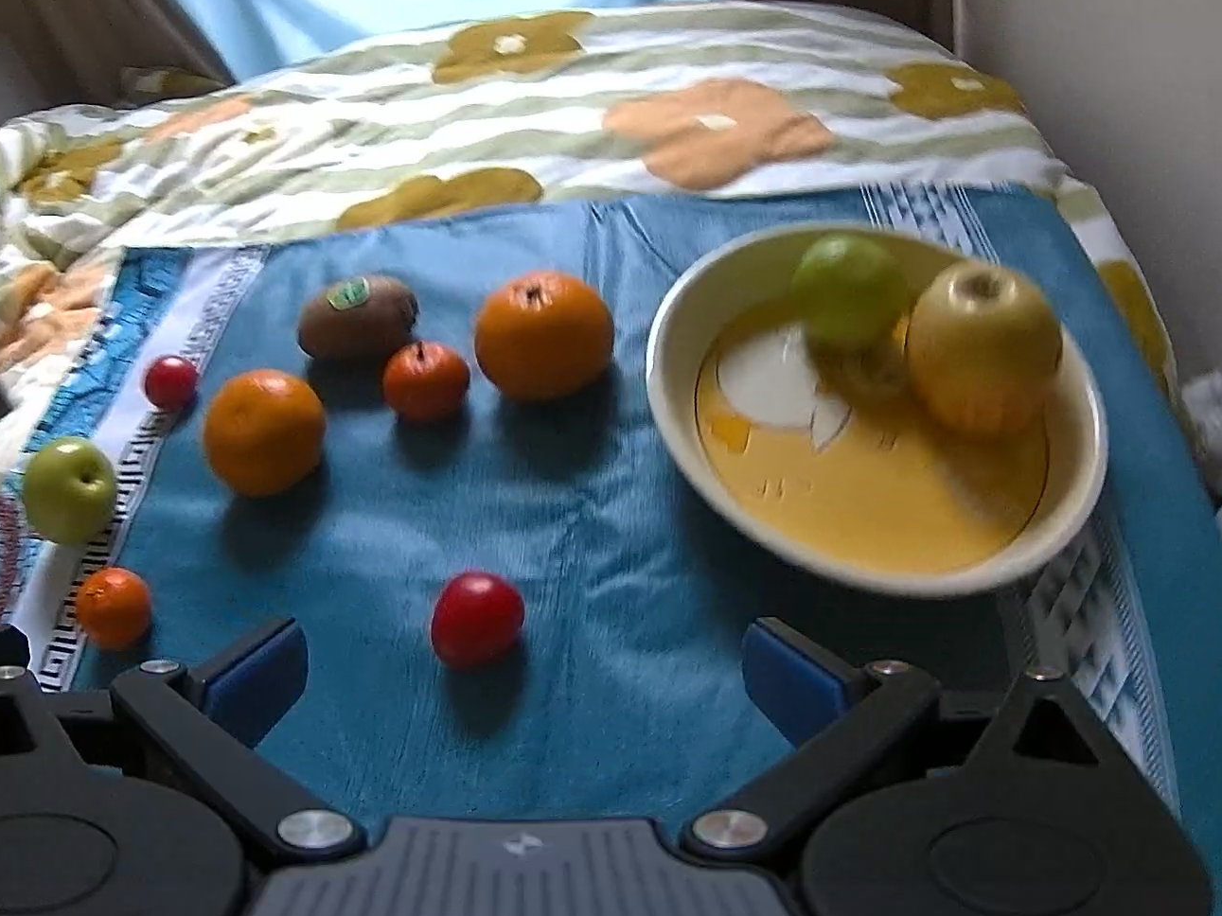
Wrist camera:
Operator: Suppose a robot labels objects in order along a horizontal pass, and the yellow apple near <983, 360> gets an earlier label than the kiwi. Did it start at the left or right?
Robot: Right.
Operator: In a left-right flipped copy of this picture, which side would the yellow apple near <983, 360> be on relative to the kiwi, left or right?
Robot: Left.
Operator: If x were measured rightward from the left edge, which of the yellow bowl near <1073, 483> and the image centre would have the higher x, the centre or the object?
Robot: The object.
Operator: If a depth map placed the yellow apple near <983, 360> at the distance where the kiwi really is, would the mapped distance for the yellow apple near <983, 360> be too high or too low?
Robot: Too high.
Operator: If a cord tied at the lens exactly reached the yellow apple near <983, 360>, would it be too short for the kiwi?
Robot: Yes.
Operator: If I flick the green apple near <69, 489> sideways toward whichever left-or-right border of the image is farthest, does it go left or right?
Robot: Right.
